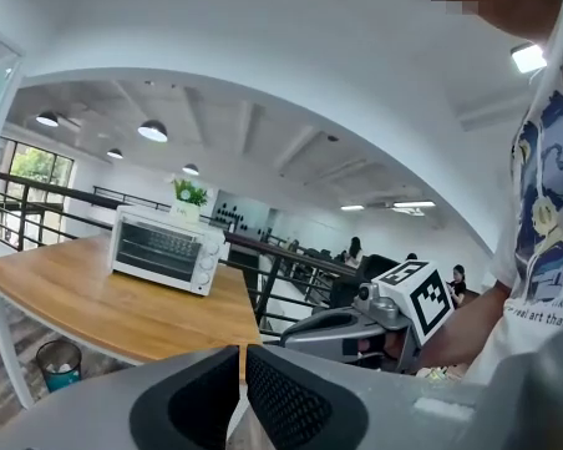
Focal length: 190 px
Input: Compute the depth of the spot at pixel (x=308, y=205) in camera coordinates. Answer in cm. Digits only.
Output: 687.9
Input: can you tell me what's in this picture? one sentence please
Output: a wide-angle view from a gripper in a bright indoor space, showing a white countertop oven with a green plant on top on a wooden table, with someone beside it using another gripper that has a black and white marker on it.
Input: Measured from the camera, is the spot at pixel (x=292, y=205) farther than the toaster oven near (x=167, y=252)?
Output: Yes
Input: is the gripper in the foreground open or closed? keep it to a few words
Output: closed, or very nearly
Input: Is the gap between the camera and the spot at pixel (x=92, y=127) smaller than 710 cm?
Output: Yes
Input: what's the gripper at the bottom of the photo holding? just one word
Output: nothing
